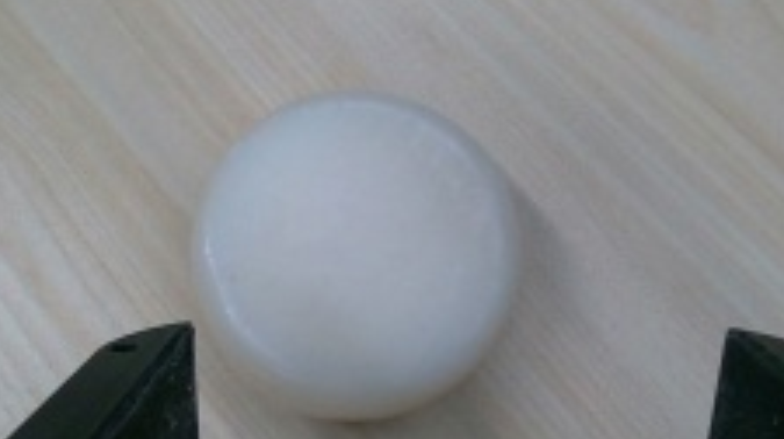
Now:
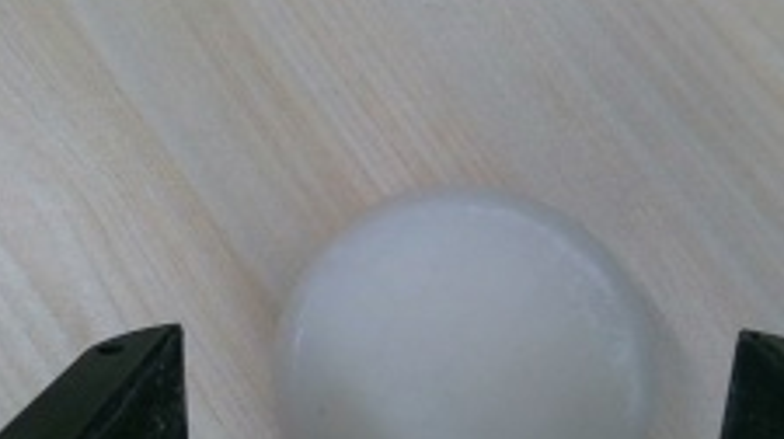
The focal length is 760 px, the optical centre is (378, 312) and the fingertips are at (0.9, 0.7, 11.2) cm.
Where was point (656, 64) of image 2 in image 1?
[514, 6]
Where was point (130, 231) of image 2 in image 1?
[70, 181]
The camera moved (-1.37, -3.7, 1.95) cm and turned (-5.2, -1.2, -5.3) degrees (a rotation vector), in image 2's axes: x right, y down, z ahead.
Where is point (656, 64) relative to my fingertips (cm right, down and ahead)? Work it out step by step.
Match in image 1: (514, 6)
Lens distortion: small
Corrected for the turn = (514, 6) rotated by (5.2, 1.2, 5.3) degrees = (569, -63)
Parallax in y = -63 - 64 = -127 px
Pixels from centre = -63 - 312 = -375 px
Depth = (focal length * move down - pixels from centre * move ahead) / parallax = (760 * (-3.7) - (-375) * 1.95) / (-127) = (-2812 - (-731.25)) / (-127) = -2080.75 / (-127) = 16.4 cm
Right of the camera = (x - centre x) * depth / focal length = (656 - 378) * 16.4 / 760 = 6.0 cm
Down from the camera = (y - centre y) * depth / focal length = (64 - 312) * 16.4 / 760 = -5.4 cm
From the fingertips = (right, down, depth) - fingertips = (6.0, -5.4, 16.4) - (0.9, 0.7, 11.2) = (5.1, -6.1, 5.2) cm
Between the fingers? no
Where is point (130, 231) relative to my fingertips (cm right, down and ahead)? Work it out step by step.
Match in image 1: (70, 181)
Lens distortion: small
Corrected for the turn = (70, 181) rotated by (5.2, 1.2, 5.3) degrees = (99, 82)
Parallax in y = 82 - 231 = -149 px
Pixels from centre = 82 - 312 = -230 px
Depth = (focal length * move down - pixels from centre * move ahead) / parallax = (760 * (-3.7) - (-230) * 1.95) / (-149) = (-2812 - (-448.5)) / (-149) = -2363.5 / (-149) = 15.9 cm
Right of the camera = (x - centre x) * depth / focal length = (130 - 378) * 15.9 / 760 = -5.2 cm
Down from the camera = (y - centre y) * depth / focal length = (231 - 312) * 15.9 / 760 = -1.7 cm
From the fingertips = (right, down, depth) - fingertips = (-5.2, -1.7, 15.9) - (0.9, 0.7, 11.2) = (-6.1, -2.4, 4.7) cm
Between the fingers? no
